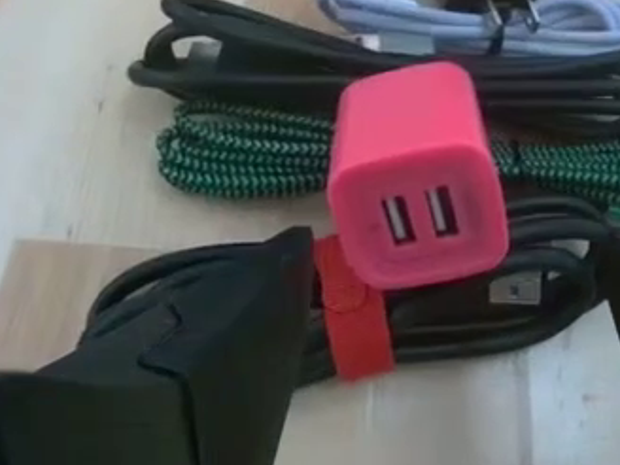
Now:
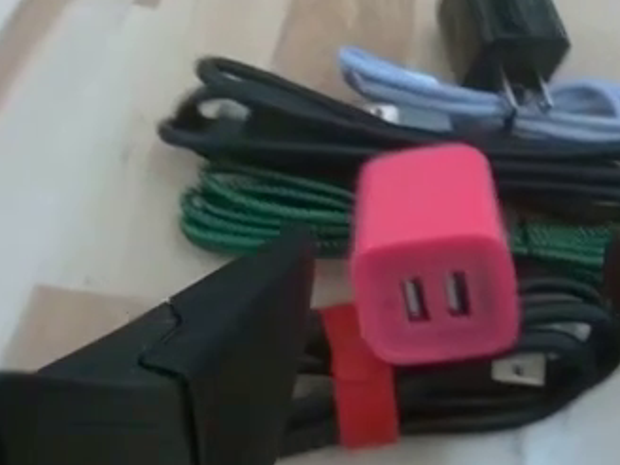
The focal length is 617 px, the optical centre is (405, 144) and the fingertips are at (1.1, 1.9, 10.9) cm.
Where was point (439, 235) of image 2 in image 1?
[420, 150]
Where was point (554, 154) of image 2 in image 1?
[544, 70]
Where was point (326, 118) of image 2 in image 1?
[302, 48]
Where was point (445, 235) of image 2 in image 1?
[426, 149]
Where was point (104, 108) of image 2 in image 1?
[74, 56]
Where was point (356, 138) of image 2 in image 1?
[335, 67]
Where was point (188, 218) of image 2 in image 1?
[166, 161]
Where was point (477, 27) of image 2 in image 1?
out of view
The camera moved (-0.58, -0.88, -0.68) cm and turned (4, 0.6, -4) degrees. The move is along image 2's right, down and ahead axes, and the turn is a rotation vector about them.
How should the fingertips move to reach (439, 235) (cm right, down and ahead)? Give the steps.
In image 1: (420, 150)
Lens distortion: small
Corrected for the turn = (420, 150) rotated by (-4, -0.6, 4) degrees = (412, 194)
Disparity in y = 194 - 235 = -41 px
Pixels from centre = 194 - 144 = 50 px
Depth = (focal length · move down - pixels from centre · move ahead) / disparity = (617 · (-0.88) - 50 · (-0.68)) / (-41) = (-542.96 - (-34)) / (-41) = -508.96 / (-41) = 12.4 cm
Right of the camera = (x - centre x) · depth / focal length = (439 - 405) · 12.4 / 617 = 0.7 cm
Down from the camera = (y - centre y) · depth / focal length = (235 - 144) · 12.4 / 617 = 1.8 cm
Offset = (right, down, depth) - fingertips = (0.7, 1.8, 12.4) - (1.1, 1.9, 10.9) = (-0.4, -0.1, 1.5) cm
Between the fingers? maybe
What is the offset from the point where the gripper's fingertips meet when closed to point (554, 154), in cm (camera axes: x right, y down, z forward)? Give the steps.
In image 1: (544, 70)
Lens distortion: small
Corrected for the turn = (544, 70) rotated by (-4, -0.6, 4) degrees = (540, 123)
Disparity in y = 123 - 154 = -31 px
Pixels from centre = 123 - 144 = -21 px
Depth = (focal length · move down - pixels from centre · move ahead) / disparity = (617 · (-0.88) - (-21) · (-0.68)) / (-31) = (-542.96 - 14.28) / (-31) = -557.24 / (-31) = 18.0 cm
Right of the camera = (x - centre x) · depth / focal length = (554 - 405) · 18.0 / 617 = 4.3 cm
Down from the camera = (y - centre y) · depth / focal length = (154 - 144) · 18.0 / 617 = 0.3 cm
Offset = (right, down, depth) - fingertips = (4.3, 0.3, 18.0) - (1.1, 1.9, 10.9) = (3.2, -1.6, 7.1) cm
Between the fingers? no
